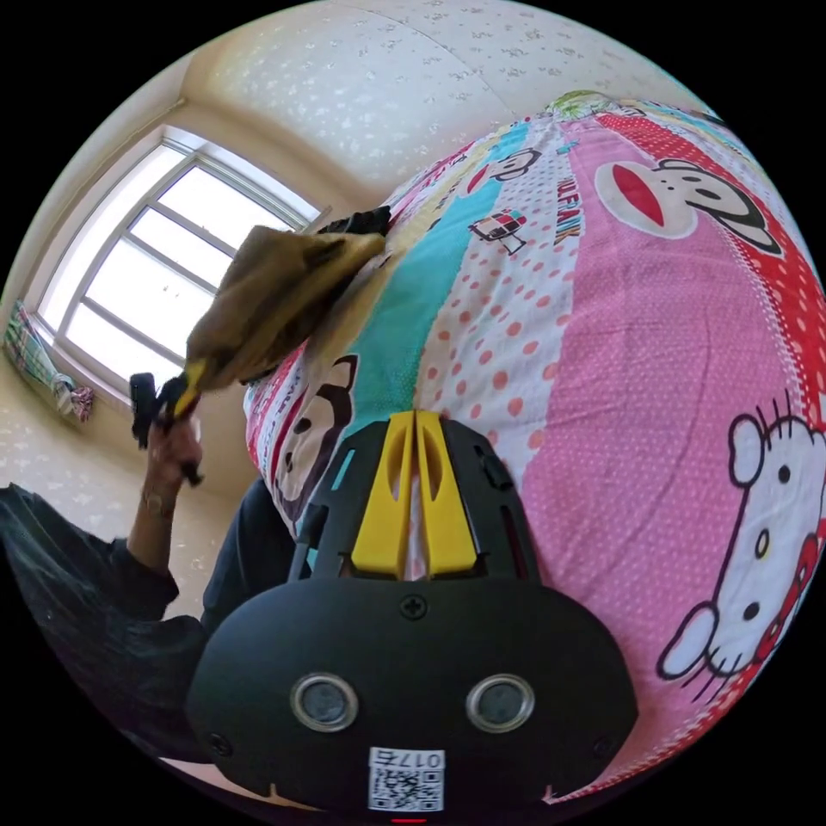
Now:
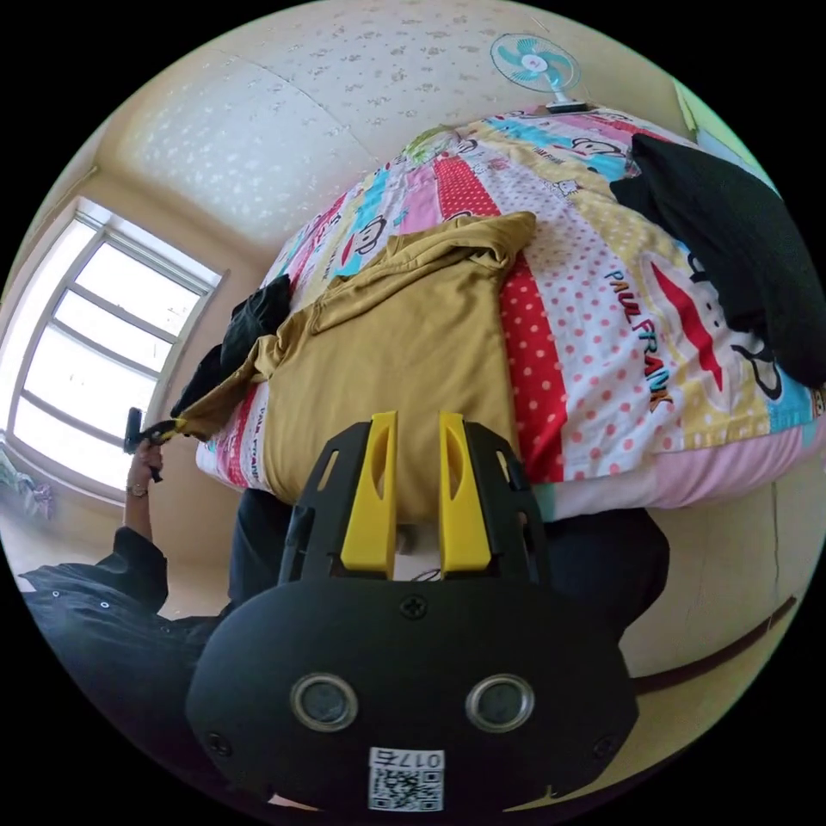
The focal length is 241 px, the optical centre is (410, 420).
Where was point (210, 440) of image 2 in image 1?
[253, 386]
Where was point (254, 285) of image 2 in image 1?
hidden
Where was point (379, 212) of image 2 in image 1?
[527, 146]
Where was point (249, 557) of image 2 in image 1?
[235, 568]
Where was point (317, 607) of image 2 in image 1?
on the gripper
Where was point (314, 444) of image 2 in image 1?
hidden
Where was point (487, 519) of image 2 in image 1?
on the gripper
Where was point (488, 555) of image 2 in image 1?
on the gripper
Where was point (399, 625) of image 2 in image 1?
on the gripper
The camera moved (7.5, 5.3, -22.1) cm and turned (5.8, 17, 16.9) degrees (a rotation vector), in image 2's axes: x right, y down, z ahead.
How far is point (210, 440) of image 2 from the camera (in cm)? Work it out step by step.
In image 1: (253, 386)
Lens distortion: too large to triangulate
Depth ≈ 70.1 cm
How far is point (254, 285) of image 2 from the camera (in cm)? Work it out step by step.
In image 1: hidden, so can't triangulate
Depth ≈ 149.6 cm
